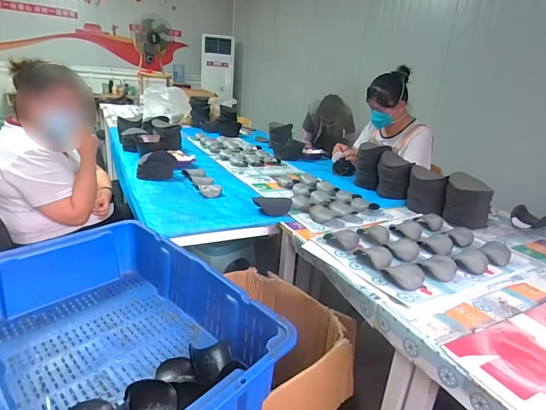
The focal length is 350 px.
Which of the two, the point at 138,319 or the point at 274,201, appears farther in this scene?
the point at 274,201

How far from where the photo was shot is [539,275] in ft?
3.503

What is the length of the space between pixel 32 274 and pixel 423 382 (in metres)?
0.970

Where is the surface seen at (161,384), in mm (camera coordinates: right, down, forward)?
(-212, 342, 671)

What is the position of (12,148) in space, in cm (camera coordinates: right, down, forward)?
(-88.4, -19.2, 119.3)

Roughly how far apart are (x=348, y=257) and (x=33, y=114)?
4.109 ft

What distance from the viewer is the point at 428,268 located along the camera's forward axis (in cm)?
96.2

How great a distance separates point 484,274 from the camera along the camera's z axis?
0.986 meters

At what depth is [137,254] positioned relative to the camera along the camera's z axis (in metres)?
1.071

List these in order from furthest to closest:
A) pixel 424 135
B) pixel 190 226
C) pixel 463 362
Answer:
pixel 424 135
pixel 190 226
pixel 463 362

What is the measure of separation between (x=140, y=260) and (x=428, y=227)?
0.996m

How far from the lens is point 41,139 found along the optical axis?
134.9 cm

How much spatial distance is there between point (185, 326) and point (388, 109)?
1.695 meters

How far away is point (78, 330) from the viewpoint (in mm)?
854

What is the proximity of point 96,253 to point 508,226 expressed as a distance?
1.603 m

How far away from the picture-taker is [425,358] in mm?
706

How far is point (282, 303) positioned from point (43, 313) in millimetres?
683

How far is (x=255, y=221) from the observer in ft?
3.982

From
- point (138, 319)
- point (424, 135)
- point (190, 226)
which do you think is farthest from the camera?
point (424, 135)

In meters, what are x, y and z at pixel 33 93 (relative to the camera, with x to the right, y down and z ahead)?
(-0.886, -0.410, 1.300)

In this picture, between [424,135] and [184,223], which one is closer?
[184,223]

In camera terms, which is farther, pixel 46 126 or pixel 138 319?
pixel 46 126

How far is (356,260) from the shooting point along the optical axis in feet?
3.237
